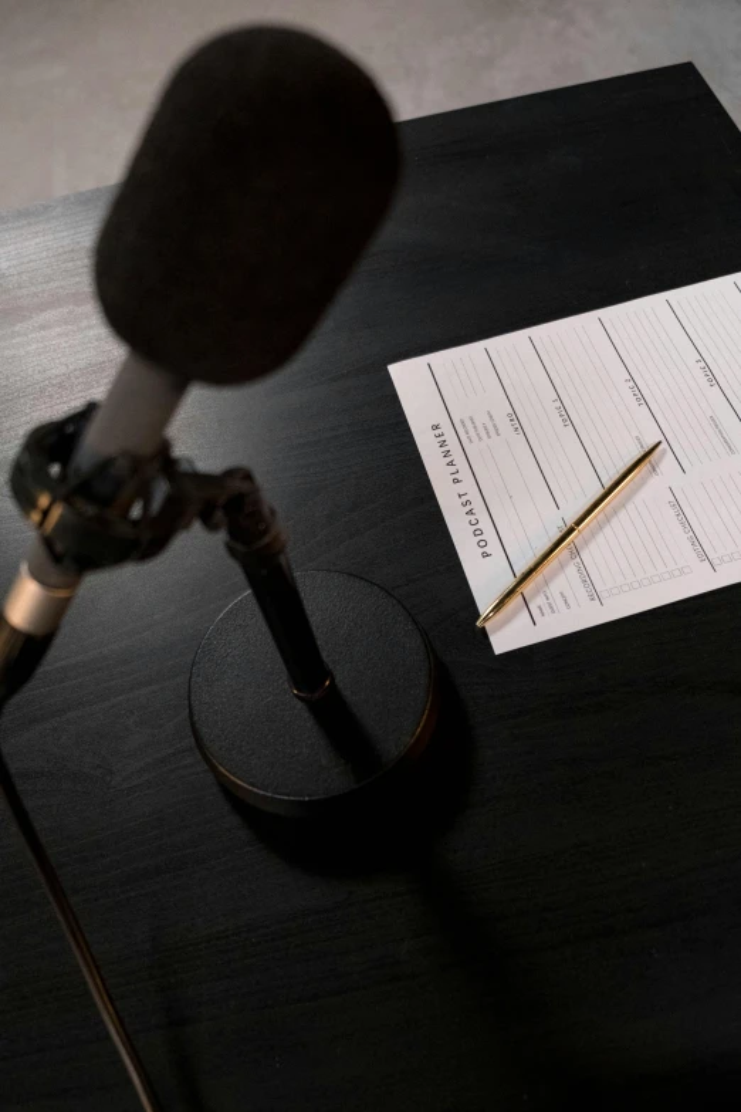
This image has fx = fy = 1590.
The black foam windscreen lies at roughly twenty inches from the camera.
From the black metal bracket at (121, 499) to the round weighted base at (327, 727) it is nine inches.
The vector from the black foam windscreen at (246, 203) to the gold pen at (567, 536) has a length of thirteen inches.
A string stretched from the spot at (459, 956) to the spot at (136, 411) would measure twelve inches.
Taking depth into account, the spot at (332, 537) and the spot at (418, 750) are six inches apart.
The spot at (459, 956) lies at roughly twenty-eight inches from the camera.
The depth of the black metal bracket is twenty-two inches.
